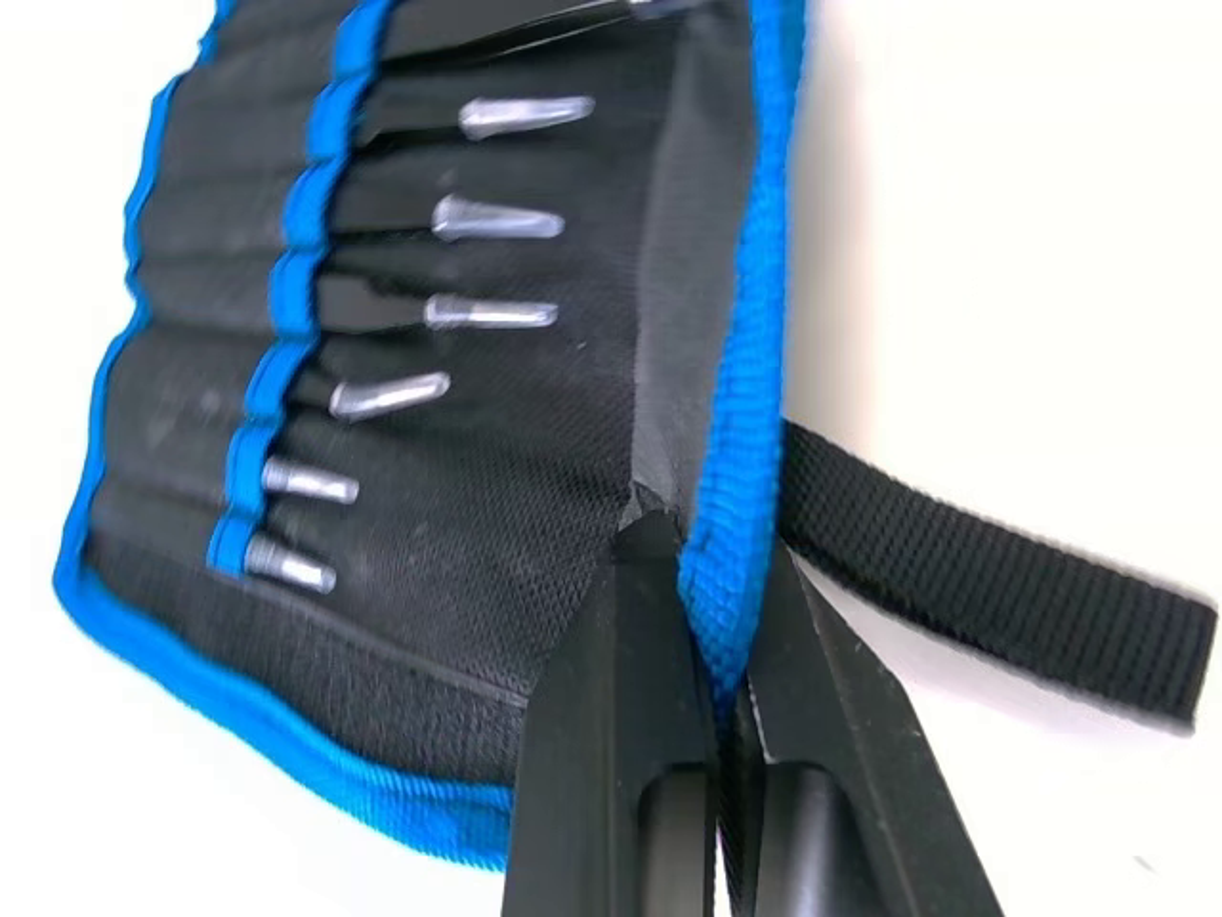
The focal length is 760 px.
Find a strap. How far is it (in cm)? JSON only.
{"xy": [1110, 635], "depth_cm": 7.8}
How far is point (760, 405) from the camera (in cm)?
8.7
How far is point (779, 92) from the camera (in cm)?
10.5
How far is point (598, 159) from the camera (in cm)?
12.1
